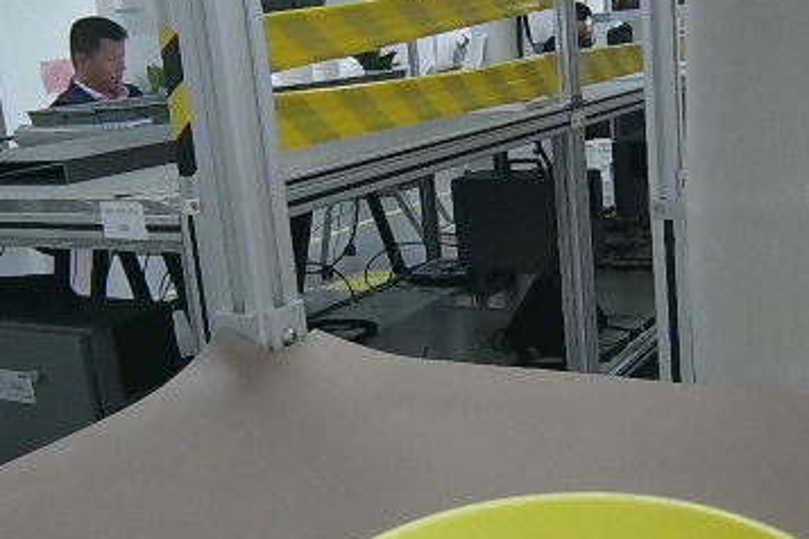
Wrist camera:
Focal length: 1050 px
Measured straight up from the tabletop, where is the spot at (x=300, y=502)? 0.0 cm
